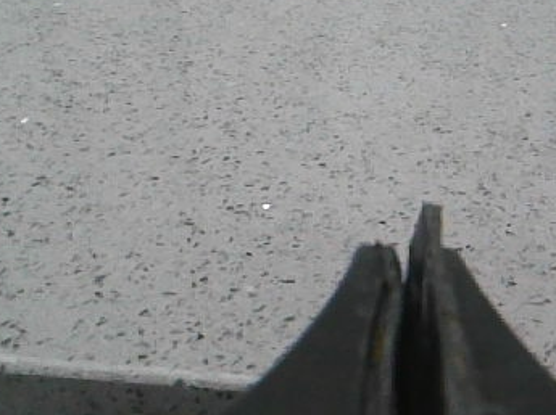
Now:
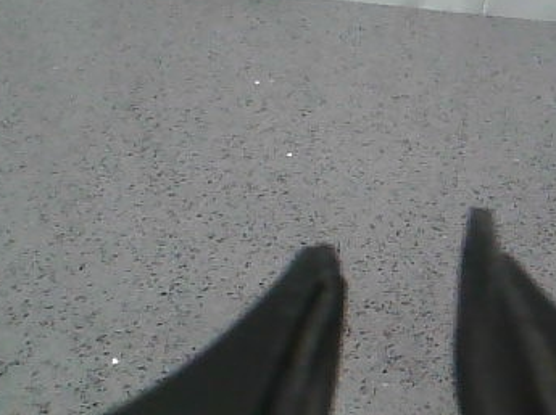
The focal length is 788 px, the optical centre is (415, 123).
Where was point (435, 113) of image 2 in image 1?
out of view
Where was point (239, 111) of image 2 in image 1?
out of view
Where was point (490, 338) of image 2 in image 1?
on the gripper
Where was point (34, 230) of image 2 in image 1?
out of view
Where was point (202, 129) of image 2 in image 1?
out of view
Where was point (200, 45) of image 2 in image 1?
out of view
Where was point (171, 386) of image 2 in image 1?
on the gripper
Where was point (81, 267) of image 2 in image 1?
out of view
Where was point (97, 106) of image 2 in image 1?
out of view
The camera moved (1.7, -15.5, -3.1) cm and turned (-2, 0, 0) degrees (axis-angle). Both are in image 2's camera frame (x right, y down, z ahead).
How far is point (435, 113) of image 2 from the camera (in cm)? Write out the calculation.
Same point in image 1: out of view, so can't triangulate
Depth by eye: about 59.4 cm
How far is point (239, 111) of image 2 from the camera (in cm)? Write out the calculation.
Same point in image 1: out of view, so can't triangulate
Depth by eye: about 57.1 cm
